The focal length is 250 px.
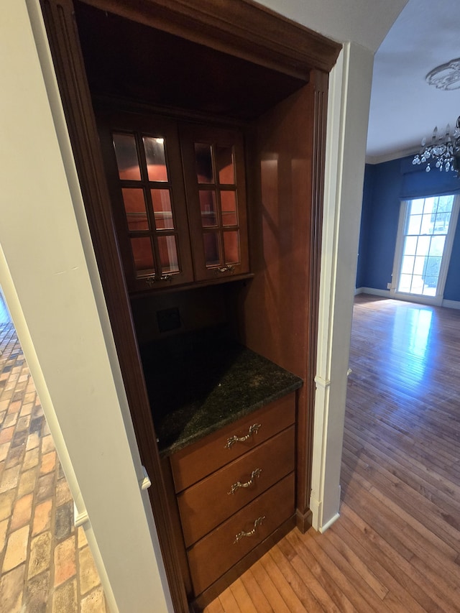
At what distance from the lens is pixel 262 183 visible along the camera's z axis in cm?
110

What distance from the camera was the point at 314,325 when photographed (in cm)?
104

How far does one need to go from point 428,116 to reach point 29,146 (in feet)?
14.7

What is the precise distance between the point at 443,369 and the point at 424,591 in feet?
7.36

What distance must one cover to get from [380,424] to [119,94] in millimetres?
2616

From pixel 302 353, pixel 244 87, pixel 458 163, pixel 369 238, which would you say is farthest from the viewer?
pixel 369 238

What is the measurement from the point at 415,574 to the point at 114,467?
4.99 feet

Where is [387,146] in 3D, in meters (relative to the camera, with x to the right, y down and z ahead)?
(2.74, -2.80, 4.43)

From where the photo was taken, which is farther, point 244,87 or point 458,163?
point 458,163

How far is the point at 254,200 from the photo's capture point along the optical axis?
117 centimetres

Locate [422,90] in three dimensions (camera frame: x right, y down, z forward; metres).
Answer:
(1.95, -2.18, 2.57)

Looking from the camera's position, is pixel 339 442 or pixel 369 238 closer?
pixel 339 442

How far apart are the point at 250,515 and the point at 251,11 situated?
177cm

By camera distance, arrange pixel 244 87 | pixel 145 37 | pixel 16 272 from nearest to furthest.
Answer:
pixel 16 272, pixel 145 37, pixel 244 87

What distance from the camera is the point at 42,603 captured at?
1190 millimetres

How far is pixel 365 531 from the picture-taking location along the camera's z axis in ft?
4.48

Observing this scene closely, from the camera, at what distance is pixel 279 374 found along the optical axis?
118cm

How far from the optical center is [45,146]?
1.55ft

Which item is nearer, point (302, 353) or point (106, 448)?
point (106, 448)

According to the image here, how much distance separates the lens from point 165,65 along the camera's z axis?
2.36 feet

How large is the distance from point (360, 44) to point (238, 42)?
1.40 ft

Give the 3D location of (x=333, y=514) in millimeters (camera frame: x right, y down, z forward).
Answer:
(577, 1158, 1410)

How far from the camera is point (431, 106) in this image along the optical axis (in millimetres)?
2934
